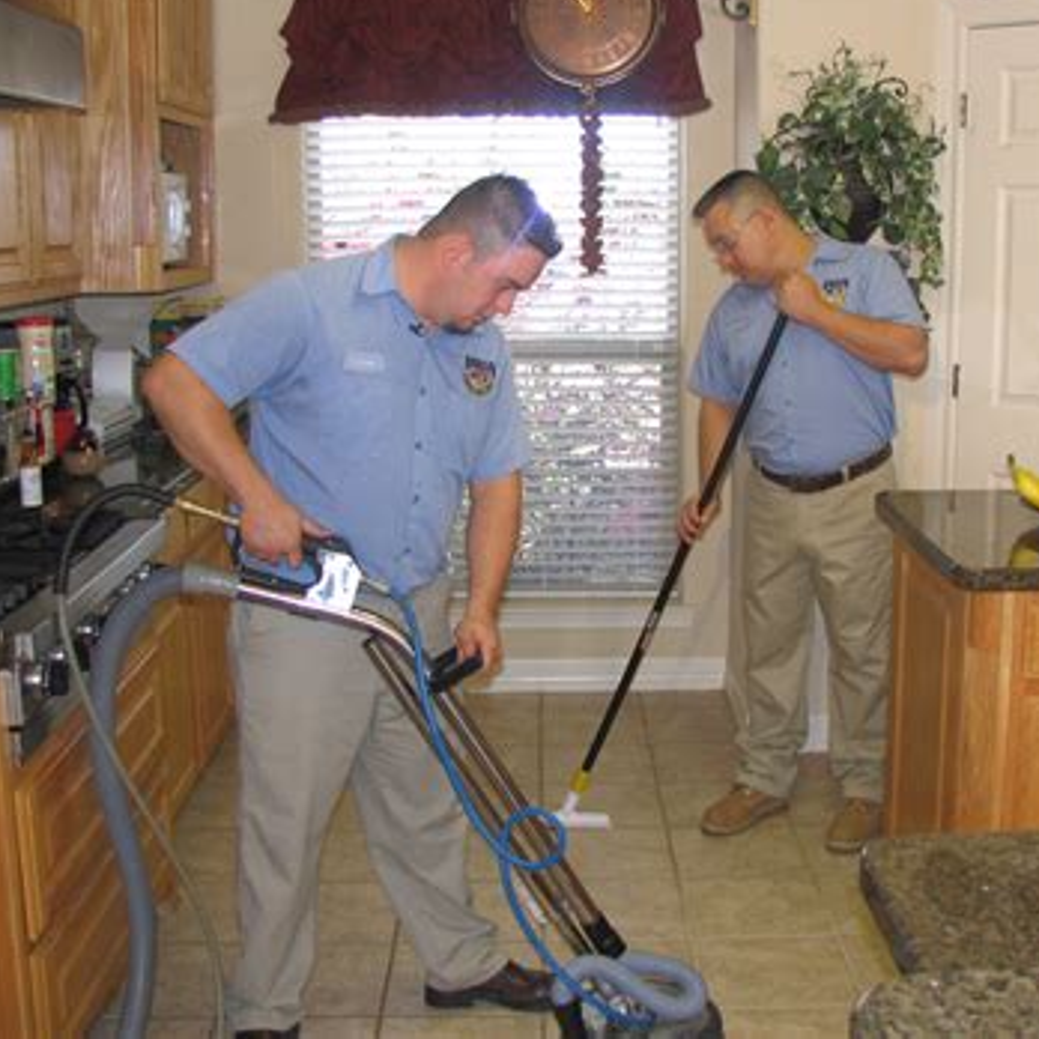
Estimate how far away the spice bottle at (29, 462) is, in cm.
360.1
